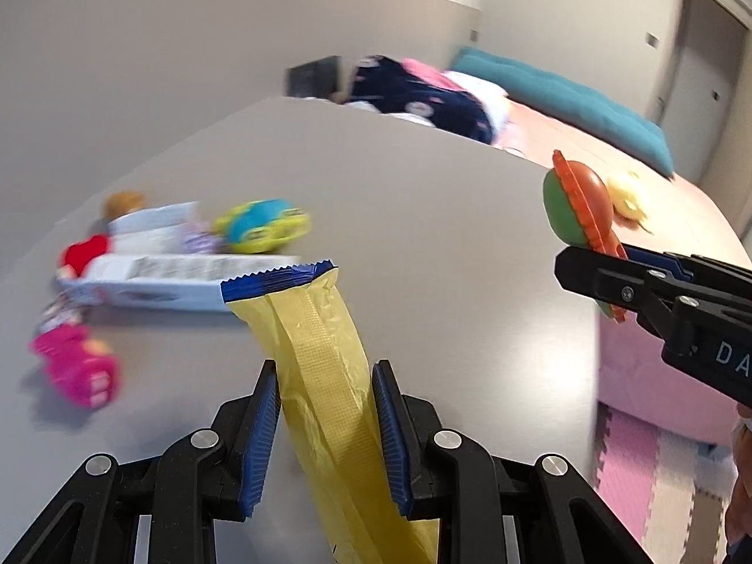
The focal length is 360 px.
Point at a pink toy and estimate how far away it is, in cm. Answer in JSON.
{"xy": [81, 369], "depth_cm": 15.4}
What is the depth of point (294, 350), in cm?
10.9
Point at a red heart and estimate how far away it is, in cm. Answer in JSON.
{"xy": [78, 255], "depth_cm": 22.8}
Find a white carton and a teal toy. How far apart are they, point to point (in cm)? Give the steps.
White carton: at (161, 281), depth ≈ 20.3 cm
Teal toy: at (254, 226), depth ≈ 24.2 cm
Offset across the image ≈ 6.5 cm
Depth offset = 24.2 - 20.3 = 3.9 cm
Distance = √(offset across the image² + depth offset²) = √(6.5² + 3.9²) = 7.6 cm
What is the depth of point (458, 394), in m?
0.192
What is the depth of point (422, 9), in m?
0.915
